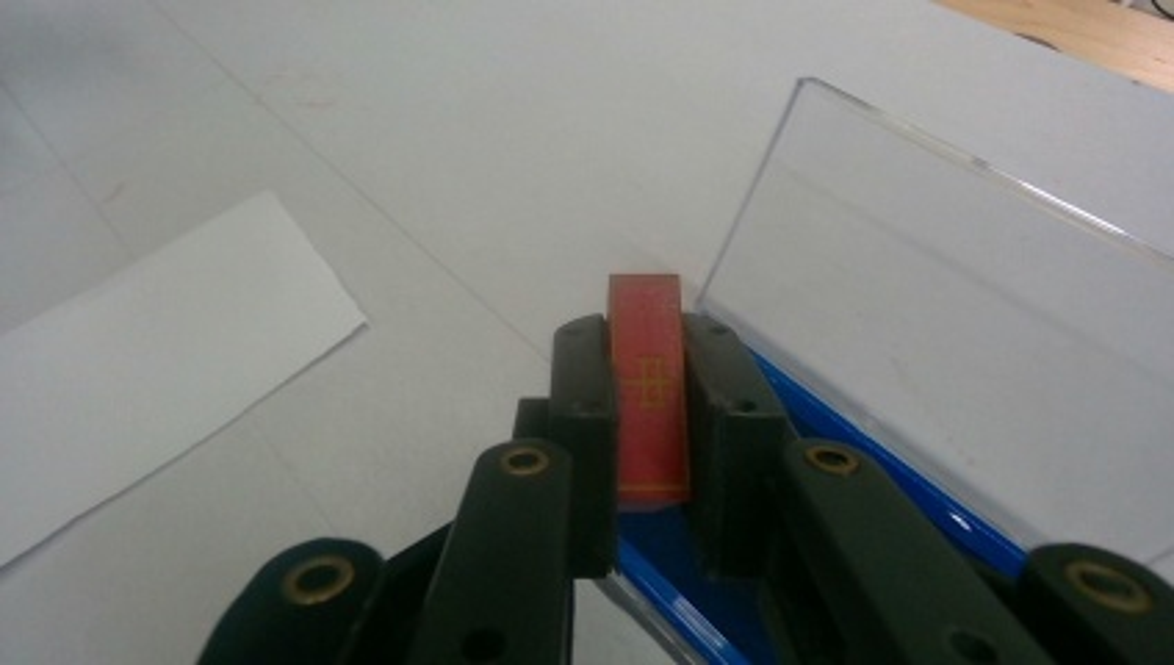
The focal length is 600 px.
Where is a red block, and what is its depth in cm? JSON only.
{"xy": [646, 380], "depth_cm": 9.1}
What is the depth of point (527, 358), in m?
0.225
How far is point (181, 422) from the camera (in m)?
0.218
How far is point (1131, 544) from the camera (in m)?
0.181
